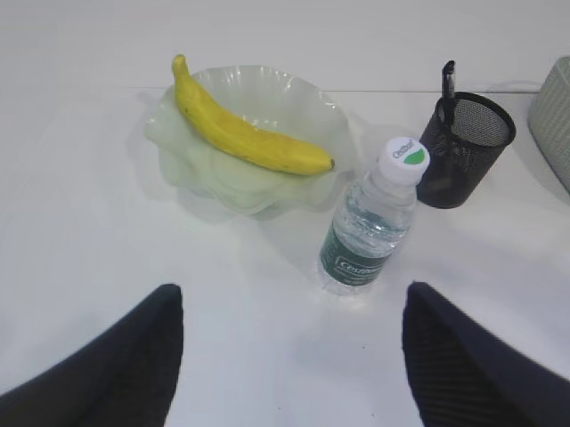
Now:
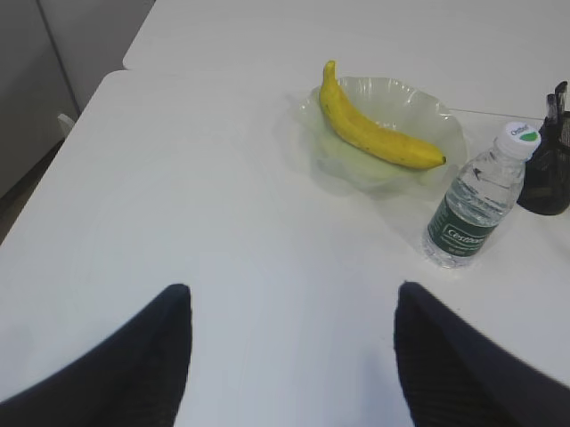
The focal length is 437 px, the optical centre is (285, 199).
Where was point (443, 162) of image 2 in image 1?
[331, 166]
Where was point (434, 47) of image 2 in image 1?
[314, 14]
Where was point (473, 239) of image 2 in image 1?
[369, 270]
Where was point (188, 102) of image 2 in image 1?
[7, 121]
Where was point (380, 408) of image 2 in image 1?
out of view
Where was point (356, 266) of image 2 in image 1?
[242, 317]
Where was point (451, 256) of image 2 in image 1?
[349, 286]
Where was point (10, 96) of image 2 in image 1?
out of view
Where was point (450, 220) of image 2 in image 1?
[341, 252]
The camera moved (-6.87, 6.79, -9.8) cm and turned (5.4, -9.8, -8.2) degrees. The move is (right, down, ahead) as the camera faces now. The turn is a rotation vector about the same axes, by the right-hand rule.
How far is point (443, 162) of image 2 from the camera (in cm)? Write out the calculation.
Same point in image 1: (331, 166)
Lens distortion: small
Without the rotation = (331, 166) rotated by (-5.4, 9.8, 8.2) degrees = (410, 219)
Parallax in y = 219 - 162 = 57 px
Pixels from centre = 219 - 199 = 20 px
Depth = (focal length * move down - pixels from centre * move ahead) / parallax = (437 * 6.79 - 20 * (-9.8)) / 57 = (2967.23 - (-196)) / 57 = 3163.23 / 57 = 55.5 cm
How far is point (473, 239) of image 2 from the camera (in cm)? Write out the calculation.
Same point in image 1: (369, 270)
Lens distortion: small
Without the rotation = (369, 270) rotated by (-5.4, 9.8, 8.2) degrees = (437, 335)
Parallax in y = 335 - 239 = 96 px
Pixels from centre = 335 - 199 = 136 px
Depth = (focal length * move down - pixels from centre * move ahead) / parallax = (437 * 6.79 - 136 * (-9.8)) / 96 = (2967.23 - (-1332.8)) / 96 = 4300.03 / 96 = 44.8 cm
